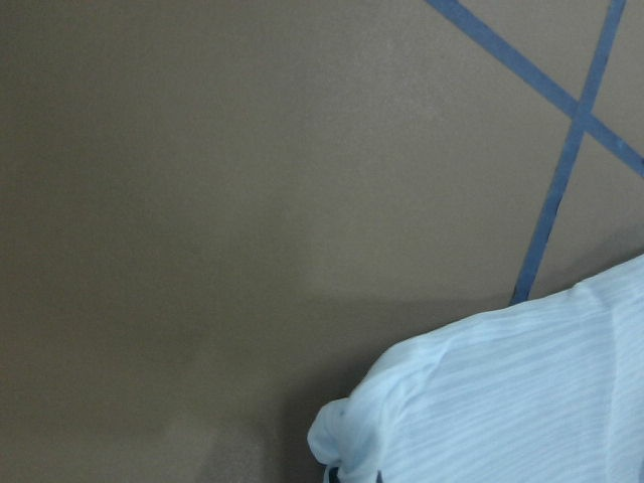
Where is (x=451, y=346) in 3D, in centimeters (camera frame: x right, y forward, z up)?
(5.1, 18.7, -4.1)

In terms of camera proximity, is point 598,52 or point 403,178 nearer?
point 403,178

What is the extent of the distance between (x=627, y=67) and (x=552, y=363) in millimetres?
158

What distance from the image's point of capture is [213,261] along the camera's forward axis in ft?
0.513

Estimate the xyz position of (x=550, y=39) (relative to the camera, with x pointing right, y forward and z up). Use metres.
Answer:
(0.107, 0.219, 0.096)

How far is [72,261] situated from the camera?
14.0cm

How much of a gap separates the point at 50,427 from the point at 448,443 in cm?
14.2

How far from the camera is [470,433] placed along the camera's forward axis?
0.630ft

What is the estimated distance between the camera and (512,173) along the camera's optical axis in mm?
207

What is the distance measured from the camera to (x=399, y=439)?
17.6 cm

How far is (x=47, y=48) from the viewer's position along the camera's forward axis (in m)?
0.137

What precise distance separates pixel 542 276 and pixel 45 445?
0.666 feet

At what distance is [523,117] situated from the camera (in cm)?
21.0

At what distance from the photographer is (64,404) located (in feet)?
0.457

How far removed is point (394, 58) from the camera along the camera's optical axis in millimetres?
183

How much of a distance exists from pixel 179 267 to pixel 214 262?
11 mm

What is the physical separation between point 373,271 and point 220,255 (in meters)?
0.059

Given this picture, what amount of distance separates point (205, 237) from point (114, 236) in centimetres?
2.8

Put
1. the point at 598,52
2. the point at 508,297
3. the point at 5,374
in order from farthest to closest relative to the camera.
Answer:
the point at 598,52 > the point at 508,297 > the point at 5,374

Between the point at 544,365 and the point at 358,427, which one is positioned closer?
the point at 358,427

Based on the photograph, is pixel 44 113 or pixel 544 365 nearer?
pixel 44 113

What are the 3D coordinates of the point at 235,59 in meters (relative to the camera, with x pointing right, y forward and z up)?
(-0.030, 0.160, 0.063)

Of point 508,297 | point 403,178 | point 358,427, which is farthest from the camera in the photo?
point 508,297
